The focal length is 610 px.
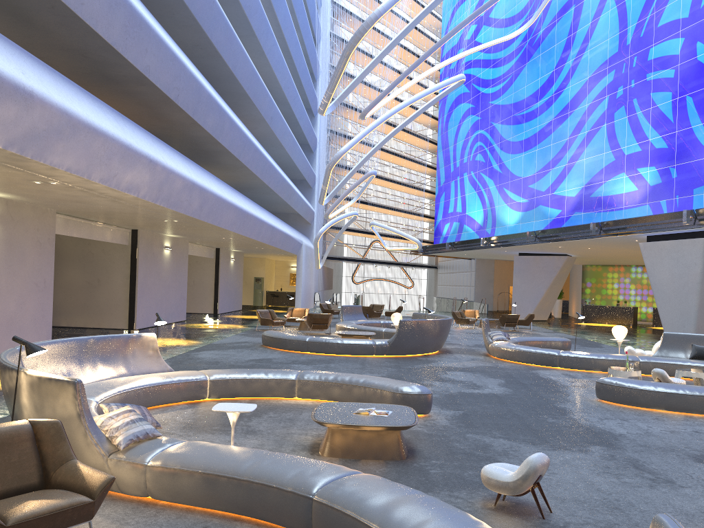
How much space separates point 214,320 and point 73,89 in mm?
18204

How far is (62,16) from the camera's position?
455 inches

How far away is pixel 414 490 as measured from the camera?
432 centimetres

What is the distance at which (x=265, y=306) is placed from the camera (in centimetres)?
4341

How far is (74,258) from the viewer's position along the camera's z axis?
20889 mm

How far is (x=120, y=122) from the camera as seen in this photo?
11.4 m

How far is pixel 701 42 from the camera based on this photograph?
22.1m

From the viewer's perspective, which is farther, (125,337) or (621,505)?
(125,337)

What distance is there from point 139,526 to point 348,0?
2090 inches

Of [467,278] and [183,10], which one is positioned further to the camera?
[467,278]

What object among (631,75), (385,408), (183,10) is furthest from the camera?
(631,75)

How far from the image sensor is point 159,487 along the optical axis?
16.1 ft

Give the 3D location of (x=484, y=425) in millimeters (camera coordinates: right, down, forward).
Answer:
(1792, 1910, 8250)

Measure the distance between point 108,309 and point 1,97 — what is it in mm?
14307

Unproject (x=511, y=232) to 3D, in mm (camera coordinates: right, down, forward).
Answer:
(9143, -2980, 34854)

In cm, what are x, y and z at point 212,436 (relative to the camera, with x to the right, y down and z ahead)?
(-164, 179, 720)

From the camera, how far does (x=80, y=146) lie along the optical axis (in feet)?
31.4

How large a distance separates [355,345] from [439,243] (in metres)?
26.4

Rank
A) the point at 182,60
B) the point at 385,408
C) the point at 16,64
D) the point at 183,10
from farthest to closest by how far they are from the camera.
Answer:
the point at 183,10 → the point at 182,60 → the point at 16,64 → the point at 385,408

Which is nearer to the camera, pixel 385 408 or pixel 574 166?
pixel 385 408

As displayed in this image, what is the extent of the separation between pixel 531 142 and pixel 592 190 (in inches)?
251

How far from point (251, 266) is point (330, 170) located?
17.1m

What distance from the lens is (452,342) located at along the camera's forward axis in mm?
20615
